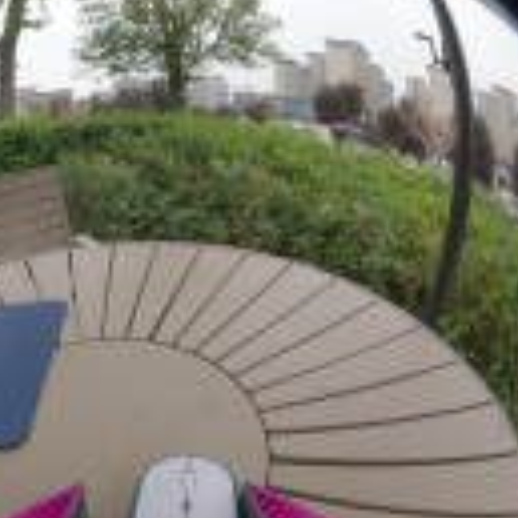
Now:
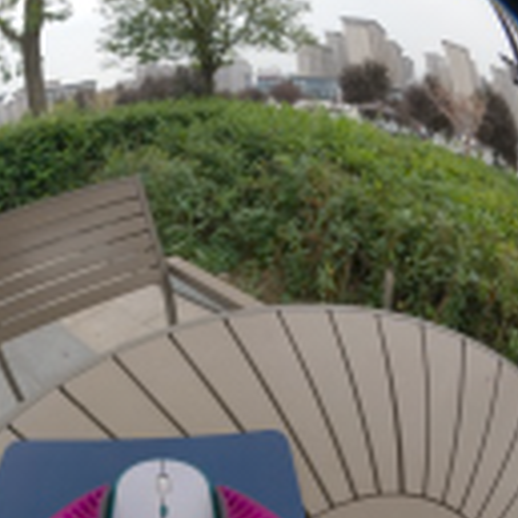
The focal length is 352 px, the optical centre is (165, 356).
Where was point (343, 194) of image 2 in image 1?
[268, 194]
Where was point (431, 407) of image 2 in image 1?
[219, 295]
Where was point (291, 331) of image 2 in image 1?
[117, 254]
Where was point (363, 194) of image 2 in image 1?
[290, 194]
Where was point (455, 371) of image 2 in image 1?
[267, 278]
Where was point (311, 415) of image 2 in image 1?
[99, 294]
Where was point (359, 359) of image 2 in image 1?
[164, 267]
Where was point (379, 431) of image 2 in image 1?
[153, 304]
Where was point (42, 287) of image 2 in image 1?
out of view
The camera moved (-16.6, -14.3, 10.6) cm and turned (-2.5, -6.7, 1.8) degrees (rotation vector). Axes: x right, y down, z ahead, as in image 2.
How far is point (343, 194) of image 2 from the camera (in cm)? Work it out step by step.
Match in image 1: (268, 194)
Lens distortion: too large to triangulate
Depth ≈ 138.2 cm
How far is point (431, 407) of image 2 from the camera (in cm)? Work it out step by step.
Match in image 1: (219, 295)
Lens distortion: too large to triangulate
Depth ≈ 27.9 cm
